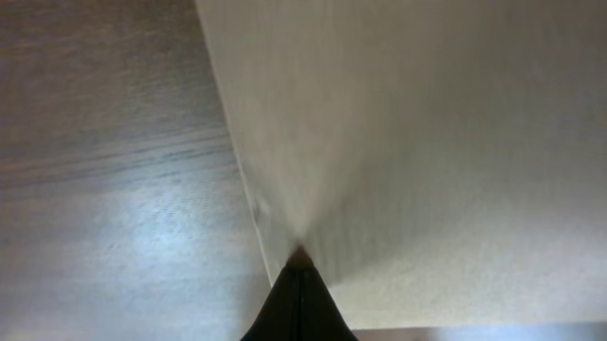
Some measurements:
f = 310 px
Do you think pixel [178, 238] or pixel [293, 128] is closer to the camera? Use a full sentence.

From the camera's viewpoint, the closer of pixel [178, 238] and pixel [293, 128] is pixel [293, 128].

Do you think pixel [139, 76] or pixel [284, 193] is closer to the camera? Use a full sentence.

From the camera's viewpoint, the closer of pixel [139, 76] and pixel [284, 193] is pixel [139, 76].

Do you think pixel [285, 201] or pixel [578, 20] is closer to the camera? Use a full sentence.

From the camera's viewpoint, the closer of pixel [285, 201] and pixel [578, 20] is pixel [578, 20].

